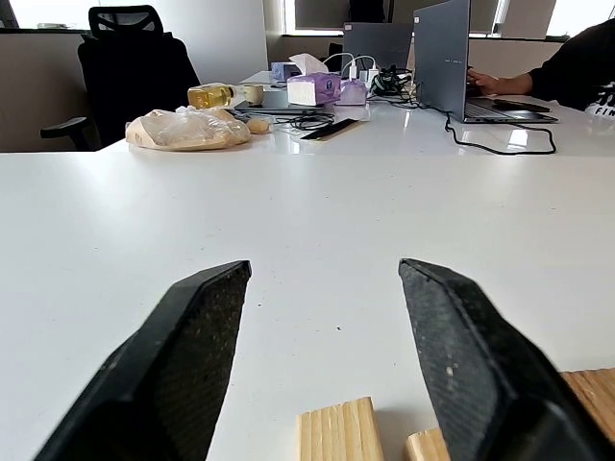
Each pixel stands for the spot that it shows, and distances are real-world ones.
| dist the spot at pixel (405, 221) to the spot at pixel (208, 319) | 31 cm |
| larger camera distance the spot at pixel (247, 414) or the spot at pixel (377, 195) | the spot at pixel (377, 195) |
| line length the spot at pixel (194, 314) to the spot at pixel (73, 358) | 19 cm |
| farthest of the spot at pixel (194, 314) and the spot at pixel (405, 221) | the spot at pixel (405, 221) |
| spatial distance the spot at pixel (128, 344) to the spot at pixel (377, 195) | 38 cm |
